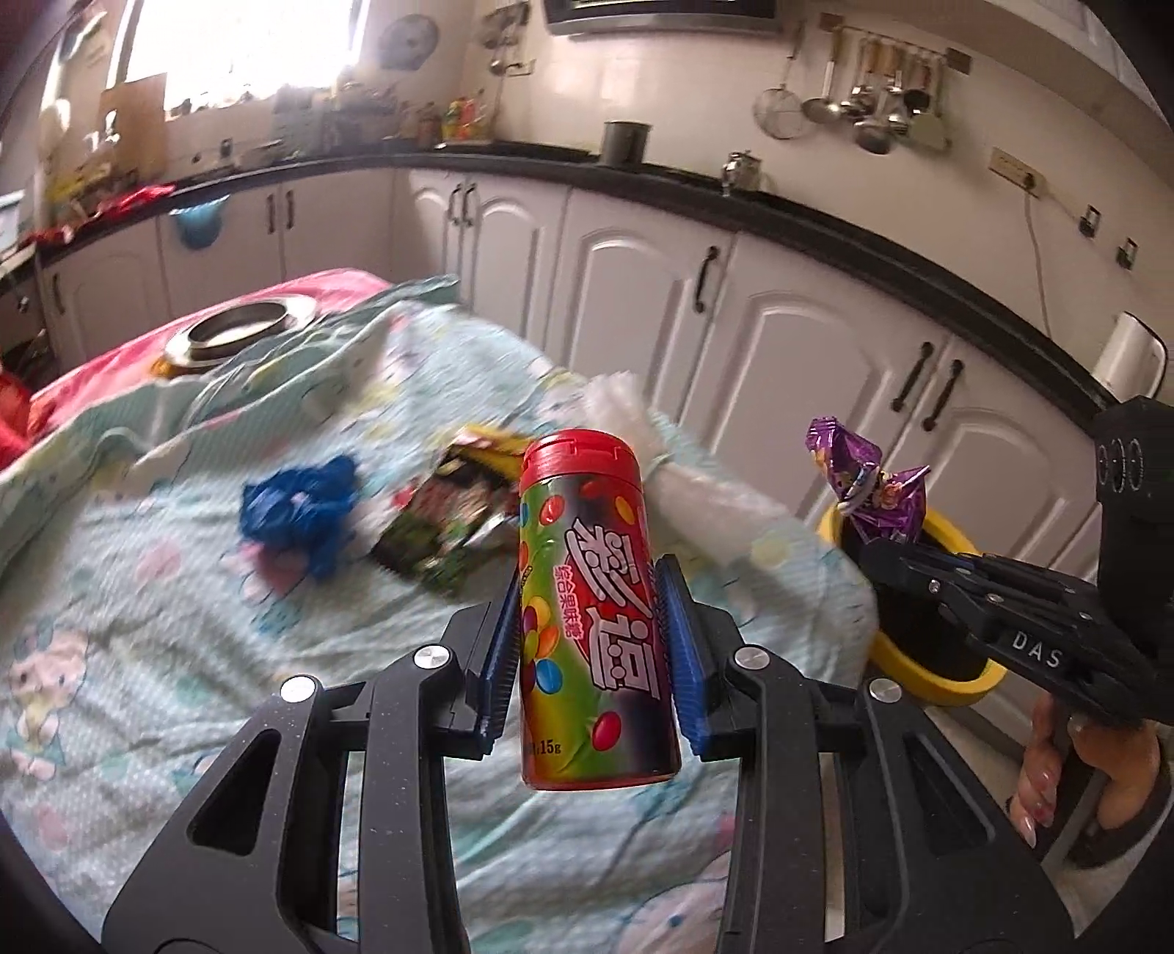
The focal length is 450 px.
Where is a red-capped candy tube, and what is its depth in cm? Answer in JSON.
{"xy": [588, 617], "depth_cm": 9.1}
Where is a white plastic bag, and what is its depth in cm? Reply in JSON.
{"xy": [683, 483], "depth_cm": 24.5}
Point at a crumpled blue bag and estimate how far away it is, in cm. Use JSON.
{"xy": [301, 513], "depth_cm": 20.7}
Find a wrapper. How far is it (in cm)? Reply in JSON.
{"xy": [866, 483], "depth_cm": 16.2}
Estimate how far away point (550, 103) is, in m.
1.330
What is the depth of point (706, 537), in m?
0.244
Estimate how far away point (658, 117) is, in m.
1.122
